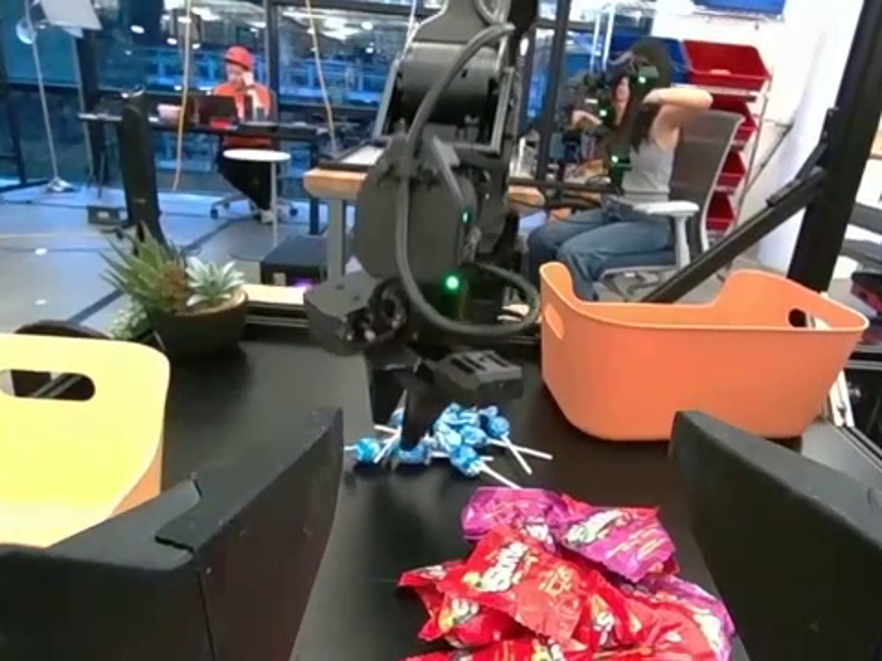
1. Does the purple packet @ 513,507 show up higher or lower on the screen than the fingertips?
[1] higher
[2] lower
[2] lower
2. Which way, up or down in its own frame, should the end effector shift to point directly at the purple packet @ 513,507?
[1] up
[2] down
[2] down
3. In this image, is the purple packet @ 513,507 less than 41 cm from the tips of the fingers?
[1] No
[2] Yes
[2] Yes
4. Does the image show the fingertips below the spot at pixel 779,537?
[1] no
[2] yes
[1] no
